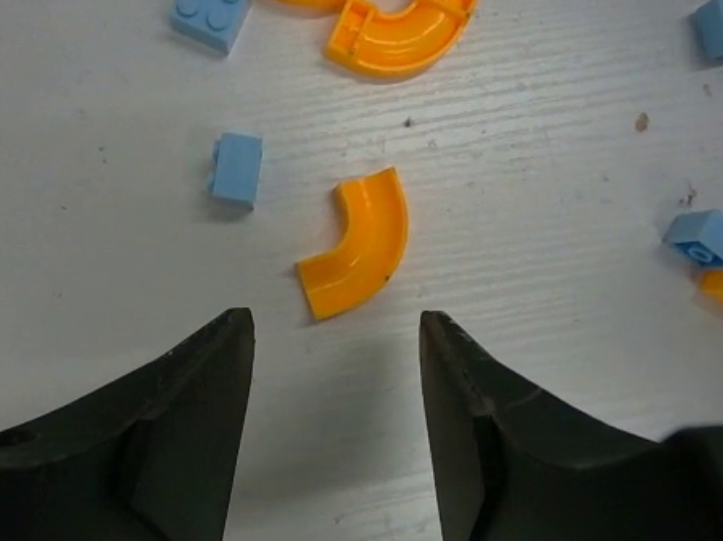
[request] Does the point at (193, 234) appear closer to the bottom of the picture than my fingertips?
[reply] No.
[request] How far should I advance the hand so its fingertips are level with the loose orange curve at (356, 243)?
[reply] Still 0.9 inches.
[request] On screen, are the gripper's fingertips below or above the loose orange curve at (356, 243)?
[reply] The gripper's fingertips appear below the loose orange curve at (356, 243) in the 2D image.
